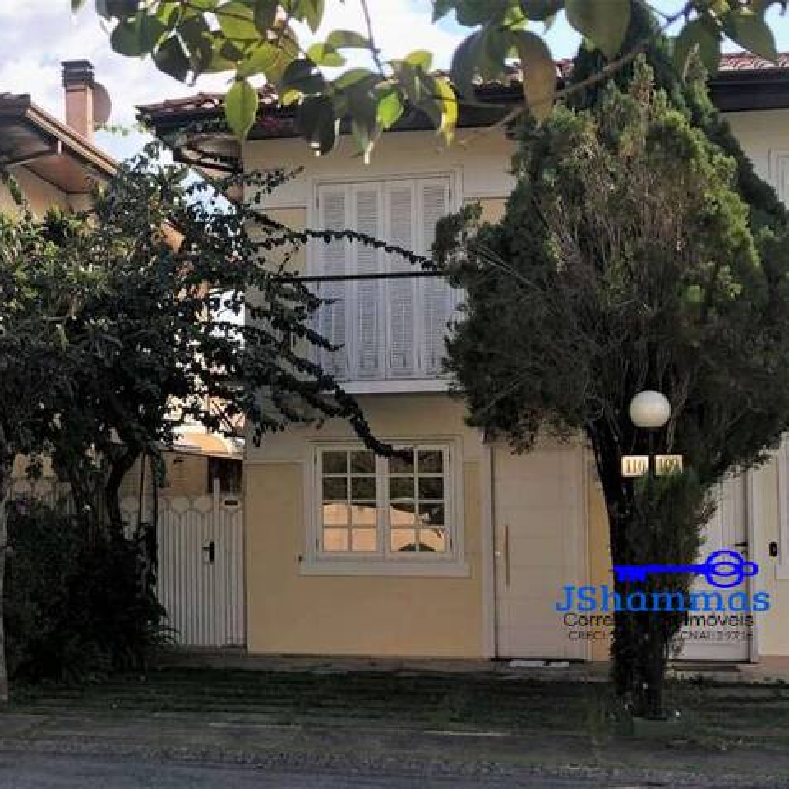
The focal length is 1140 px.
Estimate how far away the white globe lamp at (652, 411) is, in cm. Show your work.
Edge pixels: (628, 409), (671, 409)
Actual size: about 28.5 cm
Size in the image = 671 - 628 = 43 px
Distance from the camera = focal length * actual size / size in the image = 1140 * 28.5 / 43 = 755.6 cm
